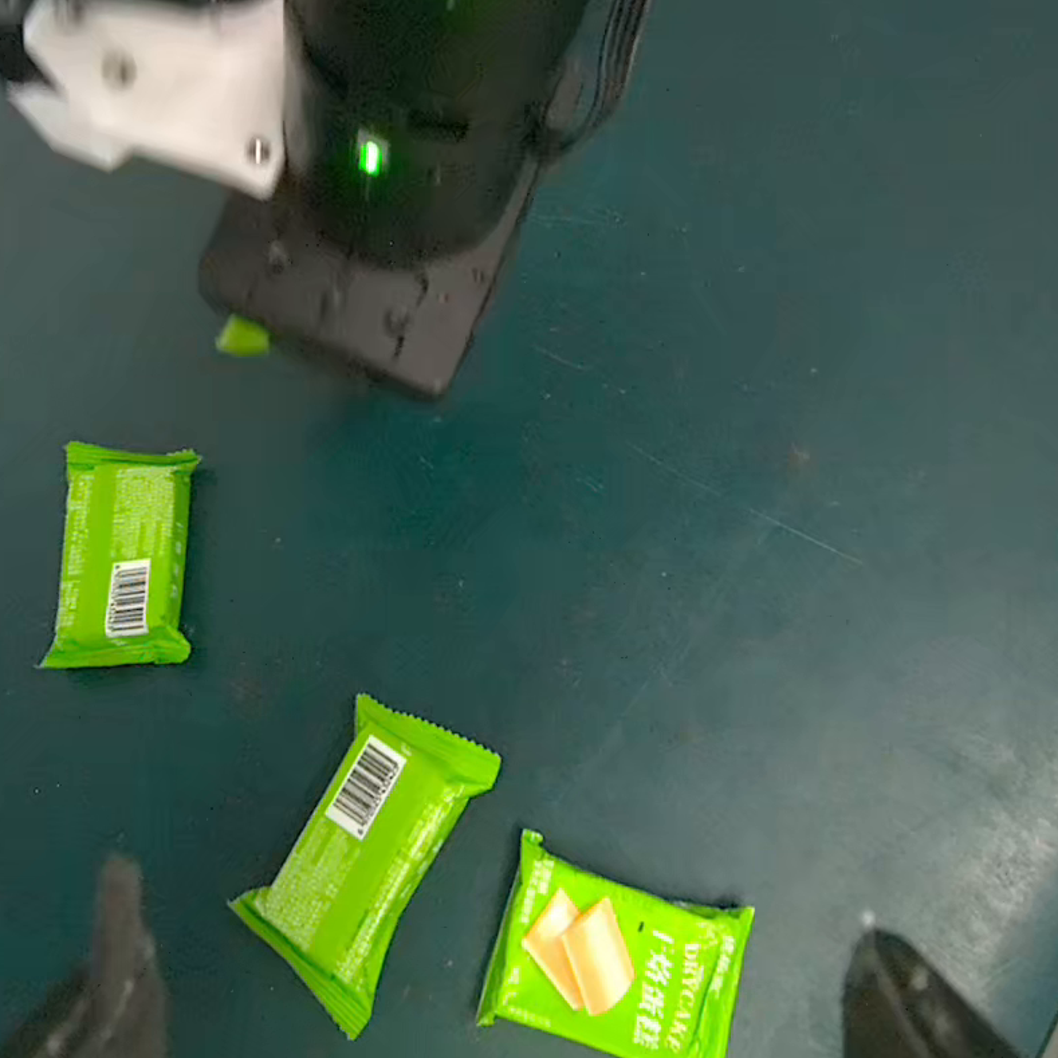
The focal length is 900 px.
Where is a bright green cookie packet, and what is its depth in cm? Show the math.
Position in the image: (121, 487)
Opposite edges: (115, 663), (130, 453)
Size in the image = sqrt((130 - 115)**2 + (663 - 453)**2) = 211 px
True size ~ 7.2 cm
Distance = focal length * true size / size in the image = 900 * 7.2 / 211 = 30.7 cm
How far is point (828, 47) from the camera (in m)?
0.389
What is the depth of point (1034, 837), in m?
0.279
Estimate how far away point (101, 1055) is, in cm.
7.7
